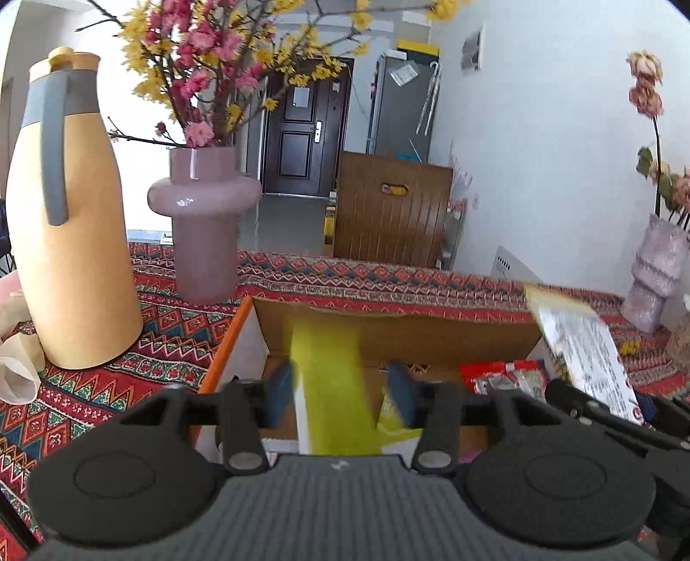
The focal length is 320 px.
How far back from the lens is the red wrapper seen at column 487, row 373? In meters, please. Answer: Somewhere near 0.292 m.
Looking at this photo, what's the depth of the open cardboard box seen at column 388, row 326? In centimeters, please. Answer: It's roughly 30.7 cm from the lens.
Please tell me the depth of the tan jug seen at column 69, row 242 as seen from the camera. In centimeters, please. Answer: That's 20.2 cm.
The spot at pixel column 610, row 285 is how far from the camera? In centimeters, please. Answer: The spot at pixel column 610, row 285 sits about 72.1 cm away.
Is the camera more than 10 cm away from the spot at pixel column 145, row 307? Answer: yes
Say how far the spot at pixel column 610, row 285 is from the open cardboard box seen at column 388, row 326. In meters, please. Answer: About 0.871 m apart.
